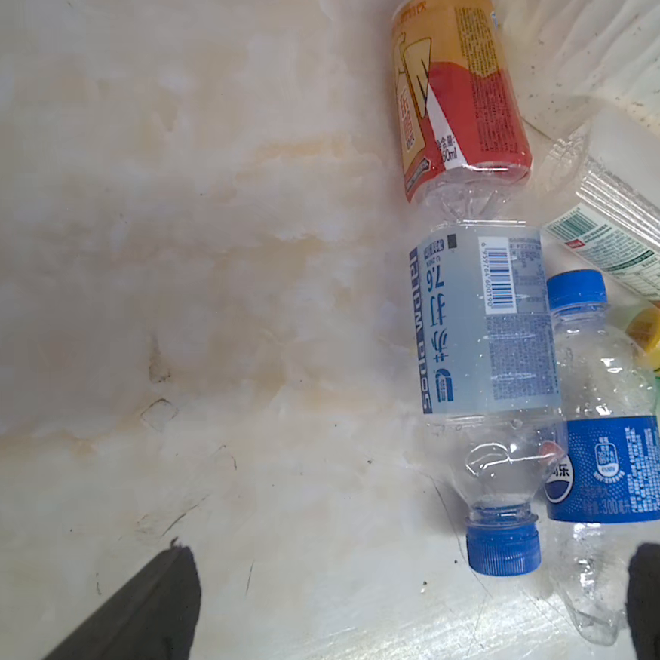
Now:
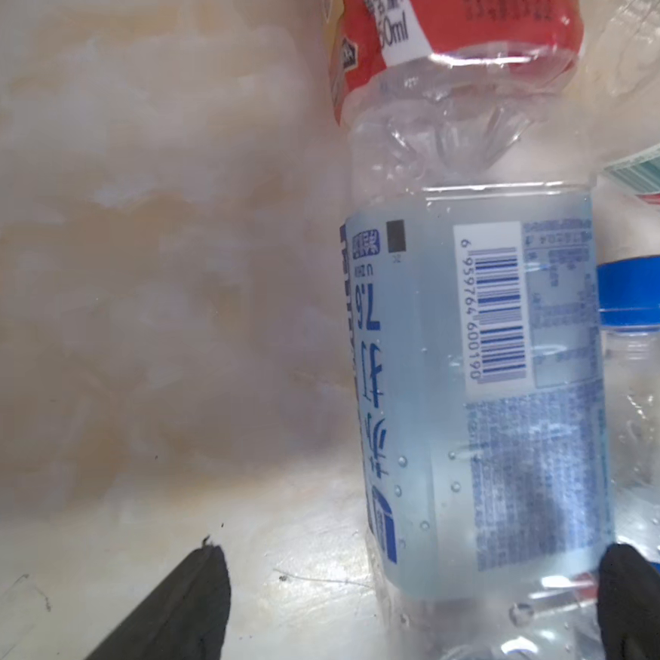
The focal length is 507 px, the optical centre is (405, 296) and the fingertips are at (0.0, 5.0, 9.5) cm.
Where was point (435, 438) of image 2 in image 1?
[472, 331]
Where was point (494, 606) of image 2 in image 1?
[501, 421]
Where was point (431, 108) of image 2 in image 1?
[463, 189]
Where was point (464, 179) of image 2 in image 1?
[480, 219]
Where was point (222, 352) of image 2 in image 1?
[339, 323]
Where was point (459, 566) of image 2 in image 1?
[484, 395]
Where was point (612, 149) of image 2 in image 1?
[548, 215]
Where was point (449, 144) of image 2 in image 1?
[470, 207]
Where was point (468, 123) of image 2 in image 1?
[479, 198]
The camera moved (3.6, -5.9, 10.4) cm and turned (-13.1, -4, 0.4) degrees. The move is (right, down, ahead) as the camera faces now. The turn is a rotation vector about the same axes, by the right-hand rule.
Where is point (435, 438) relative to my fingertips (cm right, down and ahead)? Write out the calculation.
Match in image 1: (472, 331)
Lens distortion: small
With the camera's turn undone = (472, 331) rotated by (13.1, 4, -0.4) degrees = (509, 213)
Shift in y = 213 - 438 = -225 px
Pixels from centre = 213 - 296 = -83 px
Depth = (focal length * move down - pixels from centre * move ahead) / shift = (507 * (-5.9) - (-83) * 10.4) / (-225) = (-2991.3 - (-863.2)) / (-225) = -2128.1 / (-225) = 9.5 cm
Right of the camera ~ 0.6 cm
Down from the camera ~ 2.5 cm
From the fingertips = (right, down, depth) - fingertips = (0.6, 2.5, 9.5) - (0.0, 5.0, 9.5) = (0.6, -2.5, 0.0) cm
Between the fingers? no
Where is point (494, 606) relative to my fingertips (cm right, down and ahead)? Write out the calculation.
Match in image 1: (501, 421)
Lens distortion: small
With the camera's turn undone = (501, 421) rotated by (13.1, 4, -0.4) degrees = (535, 303)
Shift in y = 303 - 606 = -303 px
Pixels from centre = 303 - 296 = 7 px
Depth = (focal length * move down - pixels from centre * move ahead) / shift = (507 * (-5.9) - 7 * 10.4) / (-303) = (-2991.3 - 72.8) / (-303) = -3064.1 / (-303) = 10.1 cm
Right of the camera ~ 1.8 cm
Down from the camera ~ 5.8 cm
From the fingertips = (right, down, depth) - fingertips = (1.8, 5.8, 10.1) - (0.0, 5.0, 9.5) = (1.8, 0.8, 0.6) cm
Between the fingers? yes
